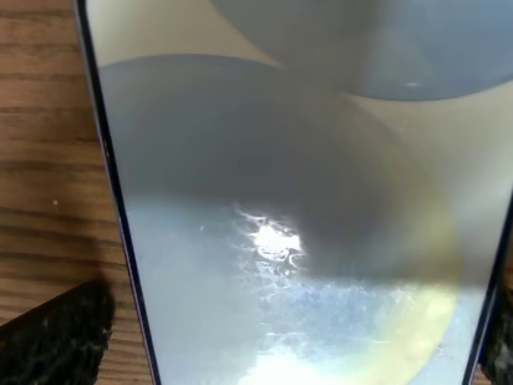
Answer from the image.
In image space, the end effector points at the phone at (323, 148) after moving up.
